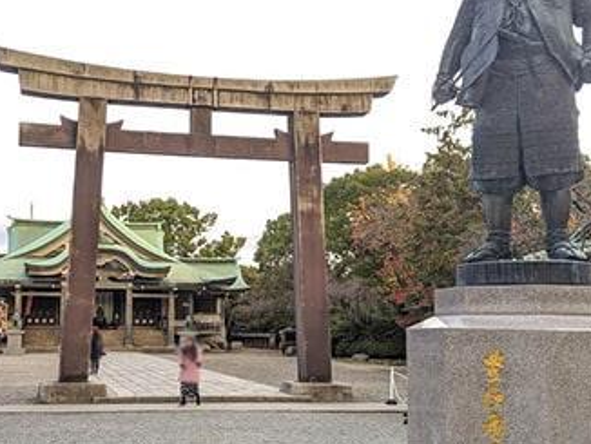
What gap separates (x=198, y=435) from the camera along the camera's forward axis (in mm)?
11161

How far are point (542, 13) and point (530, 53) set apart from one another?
268 millimetres

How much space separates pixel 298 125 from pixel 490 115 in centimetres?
1052

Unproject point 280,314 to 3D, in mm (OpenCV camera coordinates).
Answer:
(-756, 4390, 37835)

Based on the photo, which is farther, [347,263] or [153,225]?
[153,225]

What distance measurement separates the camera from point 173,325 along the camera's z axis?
3810 centimetres

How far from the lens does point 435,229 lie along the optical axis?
21207mm

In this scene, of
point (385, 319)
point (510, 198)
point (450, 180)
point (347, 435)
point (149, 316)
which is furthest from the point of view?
point (149, 316)

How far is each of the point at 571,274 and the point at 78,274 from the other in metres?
11.1

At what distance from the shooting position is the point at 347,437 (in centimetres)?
1131

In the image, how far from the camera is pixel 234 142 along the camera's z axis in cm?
1588

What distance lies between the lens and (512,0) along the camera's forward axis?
574cm

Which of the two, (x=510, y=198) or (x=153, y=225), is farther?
(x=153, y=225)

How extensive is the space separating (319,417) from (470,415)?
8980 millimetres

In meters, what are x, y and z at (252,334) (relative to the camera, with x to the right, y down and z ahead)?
(-2.24, 5.87, 41.46)

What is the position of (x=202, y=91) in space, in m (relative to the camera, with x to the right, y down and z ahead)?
(-1.84, -2.56, 15.66)

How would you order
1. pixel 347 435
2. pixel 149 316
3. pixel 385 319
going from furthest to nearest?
pixel 149 316 → pixel 385 319 → pixel 347 435

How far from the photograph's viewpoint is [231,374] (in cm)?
2308

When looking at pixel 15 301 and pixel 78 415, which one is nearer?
pixel 78 415

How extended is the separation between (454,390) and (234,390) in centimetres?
1286

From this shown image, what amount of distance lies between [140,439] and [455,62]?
6.97 m

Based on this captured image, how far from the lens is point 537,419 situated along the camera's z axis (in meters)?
4.67

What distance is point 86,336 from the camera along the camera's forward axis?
1448cm
